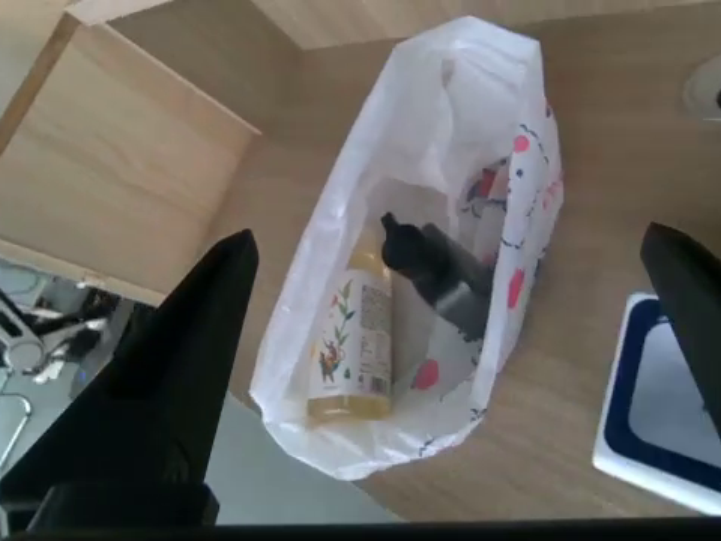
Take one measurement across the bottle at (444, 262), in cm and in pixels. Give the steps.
Actual size ≈ 4.6 cm
Endpoints: (418, 292), (460, 245)
Size in the image = √((460 - 418)² + (292 - 245)²) = 63 px
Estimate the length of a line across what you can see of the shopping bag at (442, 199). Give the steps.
Actual size ≈ 35.0 cm
Endpoints: (338, 476), (506, 30)
Size in the image = √((506 - 338)² + (476 - 30)²) = 477 px
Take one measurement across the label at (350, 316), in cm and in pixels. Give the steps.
Actual size ≈ 10.3 cm
Endpoints: (350, 269), (350, 394)
Size in the image = 394 - 269 = 125 px
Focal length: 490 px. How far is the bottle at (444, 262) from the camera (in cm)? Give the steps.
Depth = focal length · actual size / size in the image = 490 · 4.6 / 63 = 35.8 cm
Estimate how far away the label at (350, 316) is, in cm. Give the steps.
Depth = focal length · actual size / size in the image = 490 · 10.3 / 125 = 40.4 cm
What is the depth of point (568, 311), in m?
0.373
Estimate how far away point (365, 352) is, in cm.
41.0
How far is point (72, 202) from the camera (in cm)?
59.2
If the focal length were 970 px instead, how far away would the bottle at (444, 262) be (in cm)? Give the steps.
Depth = focal length · actual size / size in the image = 970 · 4.6 / 63 = 70.8 cm
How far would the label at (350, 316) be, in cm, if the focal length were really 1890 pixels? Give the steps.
Depth = focal length · actual size / size in the image = 1890 · 10.3 / 125 = 155.7 cm
